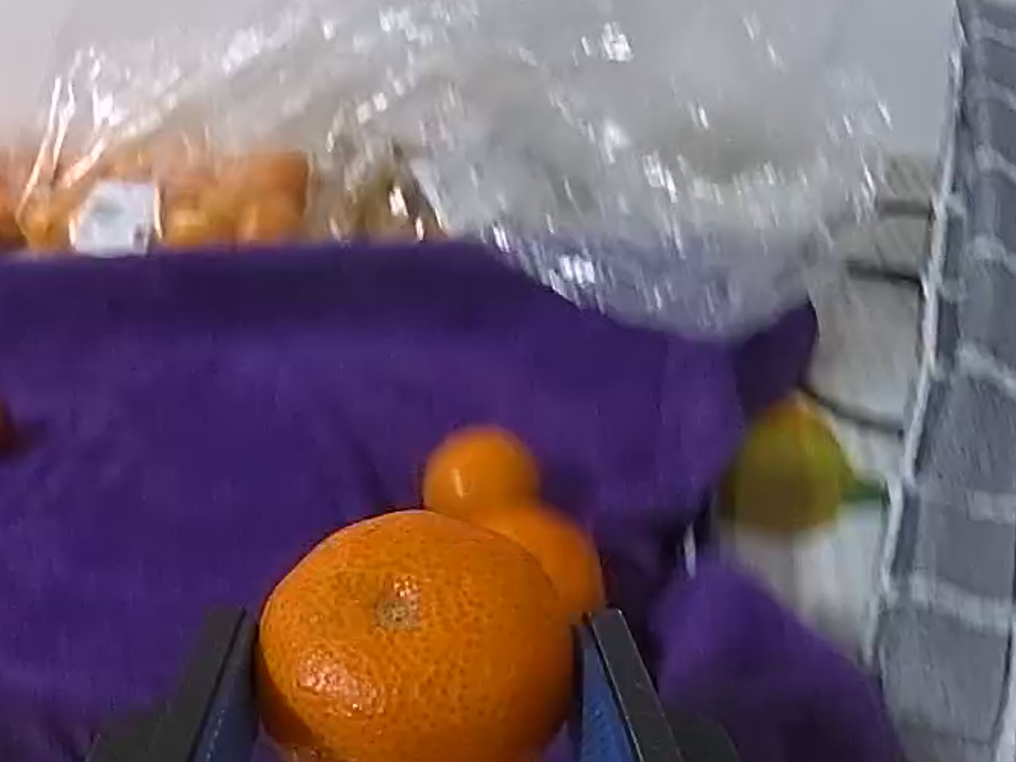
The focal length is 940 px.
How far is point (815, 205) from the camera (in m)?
0.287
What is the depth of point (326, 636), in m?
0.108
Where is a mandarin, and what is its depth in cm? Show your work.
Location: (416, 683)
Edge pixels: (257, 665), (573, 665)
Apparent size = 573 - 257 = 316 px
Actual size: about 3.8 cm
Distance = focal length * actual size / apparent size = 940 * 3.8 / 316 = 11.3 cm
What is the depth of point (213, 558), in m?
0.274
